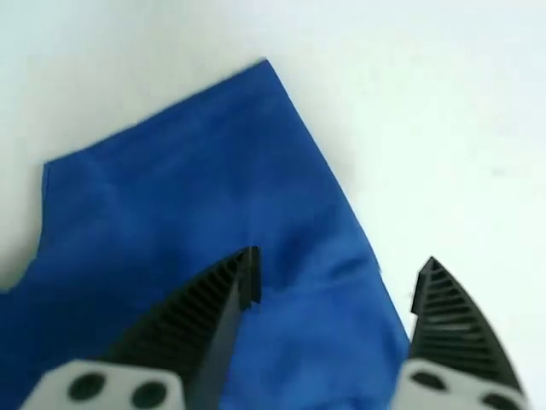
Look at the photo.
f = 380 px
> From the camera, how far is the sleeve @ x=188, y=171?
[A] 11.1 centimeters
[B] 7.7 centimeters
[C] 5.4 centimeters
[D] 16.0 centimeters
[D] 16.0 centimeters
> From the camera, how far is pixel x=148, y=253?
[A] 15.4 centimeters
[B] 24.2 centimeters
[A] 15.4 centimeters
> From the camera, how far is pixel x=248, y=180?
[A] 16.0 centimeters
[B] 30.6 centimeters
[A] 16.0 centimeters
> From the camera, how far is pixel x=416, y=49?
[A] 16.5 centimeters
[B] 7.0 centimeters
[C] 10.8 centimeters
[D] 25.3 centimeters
[A] 16.5 centimeters
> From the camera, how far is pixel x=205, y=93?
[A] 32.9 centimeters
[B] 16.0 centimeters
[B] 16.0 centimeters
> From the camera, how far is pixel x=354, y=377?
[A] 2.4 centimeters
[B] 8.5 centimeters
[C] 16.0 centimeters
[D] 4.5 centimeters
[C] 16.0 centimeters
